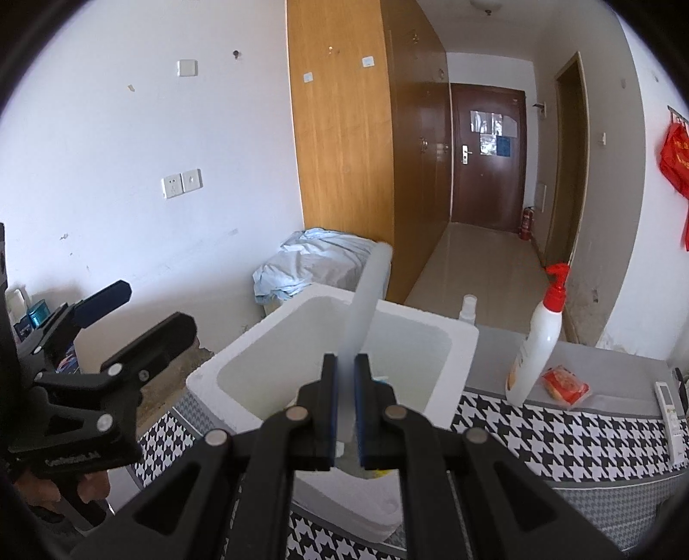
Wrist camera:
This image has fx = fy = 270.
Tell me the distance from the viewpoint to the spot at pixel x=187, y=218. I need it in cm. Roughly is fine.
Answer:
About 91 centimetres.
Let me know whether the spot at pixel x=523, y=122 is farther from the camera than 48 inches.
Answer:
Yes.
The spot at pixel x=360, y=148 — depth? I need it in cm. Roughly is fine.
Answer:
About 120 centimetres.
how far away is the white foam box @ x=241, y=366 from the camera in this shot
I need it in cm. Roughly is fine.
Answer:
About 20 centimetres.
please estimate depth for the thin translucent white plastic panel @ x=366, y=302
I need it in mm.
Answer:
About 135 millimetres.
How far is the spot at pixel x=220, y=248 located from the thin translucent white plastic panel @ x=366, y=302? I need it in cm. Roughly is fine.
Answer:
About 115 centimetres.
